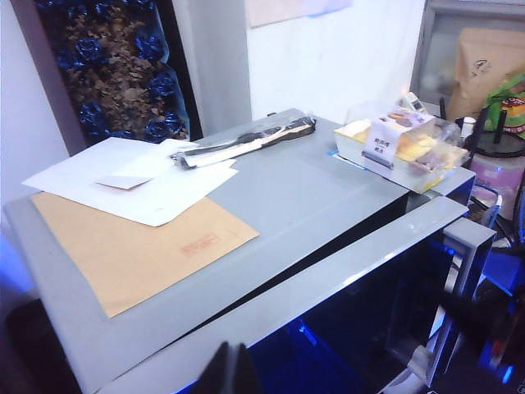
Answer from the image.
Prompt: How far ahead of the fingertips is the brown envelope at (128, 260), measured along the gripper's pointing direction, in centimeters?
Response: 19.5cm.

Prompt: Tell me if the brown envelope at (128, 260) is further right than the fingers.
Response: No.

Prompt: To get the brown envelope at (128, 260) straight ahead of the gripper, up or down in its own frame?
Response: Down.

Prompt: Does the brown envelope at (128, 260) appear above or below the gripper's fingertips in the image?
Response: Above.

